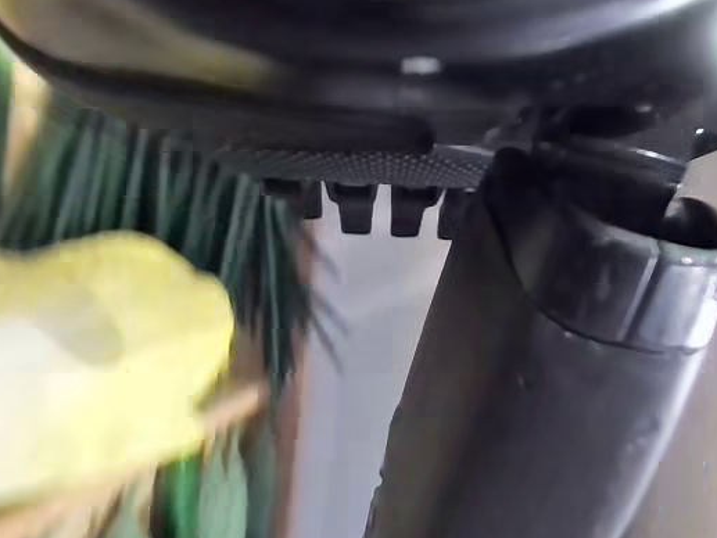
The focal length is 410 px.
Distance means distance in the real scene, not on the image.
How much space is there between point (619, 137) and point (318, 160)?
0.144 ft

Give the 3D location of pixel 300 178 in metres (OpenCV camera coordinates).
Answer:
(-0.011, -0.017, 0.079)

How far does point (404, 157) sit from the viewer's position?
66 millimetres

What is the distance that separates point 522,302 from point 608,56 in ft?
0.092

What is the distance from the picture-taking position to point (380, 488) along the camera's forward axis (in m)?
0.078

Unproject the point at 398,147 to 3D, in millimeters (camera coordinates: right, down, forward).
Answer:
(6, -18, 62)

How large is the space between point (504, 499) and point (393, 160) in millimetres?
53

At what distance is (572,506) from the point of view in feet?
0.167

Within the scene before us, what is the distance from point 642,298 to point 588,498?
28mm

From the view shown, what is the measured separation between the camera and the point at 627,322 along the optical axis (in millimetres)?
43

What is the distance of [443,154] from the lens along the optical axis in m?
0.063

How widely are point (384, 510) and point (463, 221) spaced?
54 millimetres

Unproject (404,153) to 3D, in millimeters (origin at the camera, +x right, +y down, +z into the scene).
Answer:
(7, -18, 64)

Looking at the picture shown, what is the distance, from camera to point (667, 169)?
45 millimetres

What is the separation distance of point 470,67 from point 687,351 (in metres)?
0.041

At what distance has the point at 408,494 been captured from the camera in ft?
0.217

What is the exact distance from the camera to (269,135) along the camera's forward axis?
0.063 meters

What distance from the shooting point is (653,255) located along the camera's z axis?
4.0 centimetres
